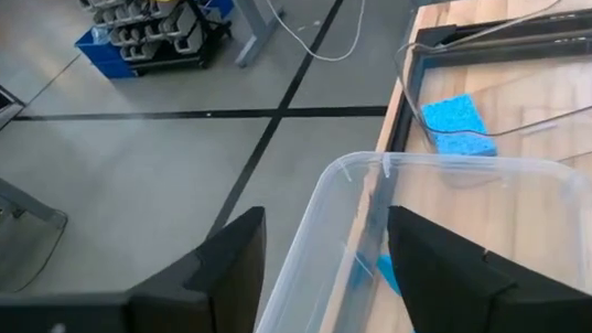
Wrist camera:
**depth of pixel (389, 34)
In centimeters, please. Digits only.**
214.2

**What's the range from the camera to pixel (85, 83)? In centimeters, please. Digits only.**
355.4

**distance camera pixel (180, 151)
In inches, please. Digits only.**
87.4

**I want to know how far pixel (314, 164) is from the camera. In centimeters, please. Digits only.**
171.0

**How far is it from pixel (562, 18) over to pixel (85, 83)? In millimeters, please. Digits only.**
4001

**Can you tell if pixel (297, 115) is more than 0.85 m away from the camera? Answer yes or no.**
yes

